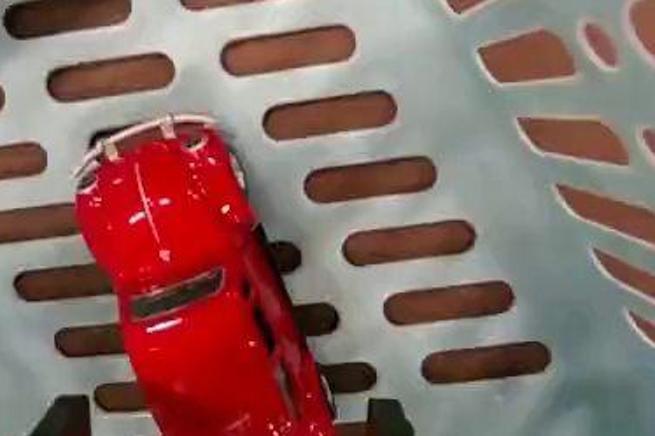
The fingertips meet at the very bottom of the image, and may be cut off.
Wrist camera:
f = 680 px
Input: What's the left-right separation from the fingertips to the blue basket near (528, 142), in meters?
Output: right: 0.074 meters
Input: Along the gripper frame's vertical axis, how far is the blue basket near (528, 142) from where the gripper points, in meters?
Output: up: 0.064 meters
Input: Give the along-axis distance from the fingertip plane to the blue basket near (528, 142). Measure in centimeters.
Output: 2.7 centimeters
